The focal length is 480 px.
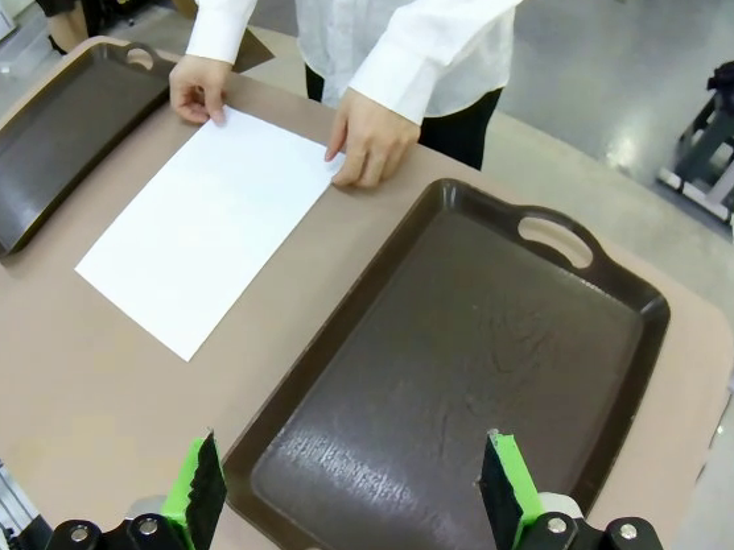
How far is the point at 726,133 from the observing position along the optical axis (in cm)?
106.3

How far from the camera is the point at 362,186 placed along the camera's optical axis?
1.694ft

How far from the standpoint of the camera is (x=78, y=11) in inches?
65.94

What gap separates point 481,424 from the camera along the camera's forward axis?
392 millimetres

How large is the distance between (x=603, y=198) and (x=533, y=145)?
29.1cm

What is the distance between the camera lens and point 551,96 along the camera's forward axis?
158.6 cm

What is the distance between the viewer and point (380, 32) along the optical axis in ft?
1.816

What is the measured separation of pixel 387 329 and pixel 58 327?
0.425 meters

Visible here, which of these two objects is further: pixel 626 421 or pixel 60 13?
pixel 60 13

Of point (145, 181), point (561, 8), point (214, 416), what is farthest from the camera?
point (561, 8)

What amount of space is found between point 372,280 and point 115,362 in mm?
308

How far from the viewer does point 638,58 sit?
1638mm

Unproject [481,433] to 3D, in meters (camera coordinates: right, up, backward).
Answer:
(0.099, -0.133, -0.388)

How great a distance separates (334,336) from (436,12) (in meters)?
0.327

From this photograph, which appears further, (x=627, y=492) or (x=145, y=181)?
(x=145, y=181)

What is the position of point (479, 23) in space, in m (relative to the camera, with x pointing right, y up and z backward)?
(0.113, 0.248, -0.422)

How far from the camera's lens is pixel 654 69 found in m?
1.607

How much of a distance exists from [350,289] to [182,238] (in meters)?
0.236

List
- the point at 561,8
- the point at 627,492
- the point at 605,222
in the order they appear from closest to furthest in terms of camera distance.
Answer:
1. the point at 627,492
2. the point at 605,222
3. the point at 561,8

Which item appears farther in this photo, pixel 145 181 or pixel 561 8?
pixel 561 8

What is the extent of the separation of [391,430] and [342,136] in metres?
0.297

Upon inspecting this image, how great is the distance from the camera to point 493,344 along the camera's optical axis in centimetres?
42.3

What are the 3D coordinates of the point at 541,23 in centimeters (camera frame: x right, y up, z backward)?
(76.1, 108.7, -178.9)
